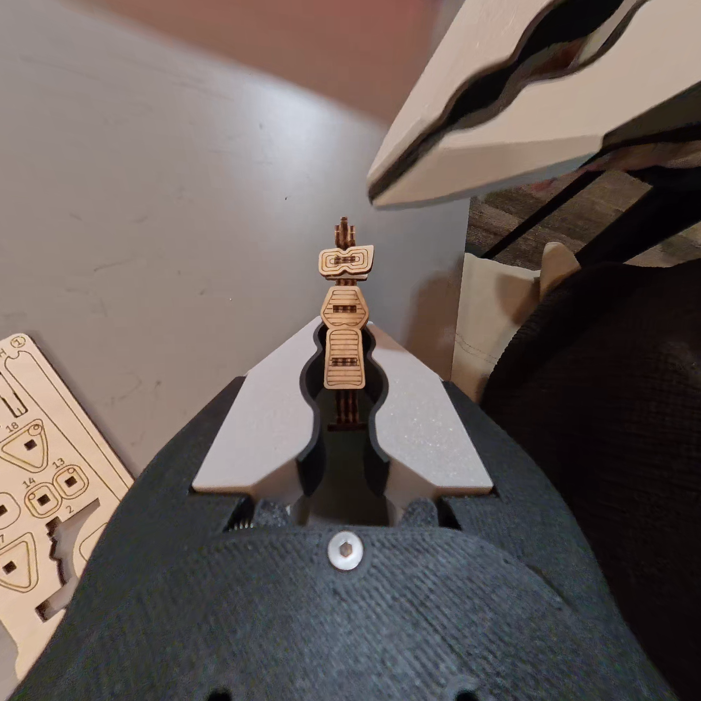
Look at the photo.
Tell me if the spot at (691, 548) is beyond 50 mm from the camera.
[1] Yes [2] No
[1] Yes

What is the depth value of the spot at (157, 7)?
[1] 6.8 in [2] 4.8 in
[1] 6.8 in

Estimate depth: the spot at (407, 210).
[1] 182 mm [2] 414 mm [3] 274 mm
[1] 182 mm

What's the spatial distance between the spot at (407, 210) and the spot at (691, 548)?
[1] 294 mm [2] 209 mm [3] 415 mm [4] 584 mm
[2] 209 mm

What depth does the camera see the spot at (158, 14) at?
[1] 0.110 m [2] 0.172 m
[2] 0.172 m

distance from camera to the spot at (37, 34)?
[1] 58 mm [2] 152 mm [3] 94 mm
[2] 152 mm

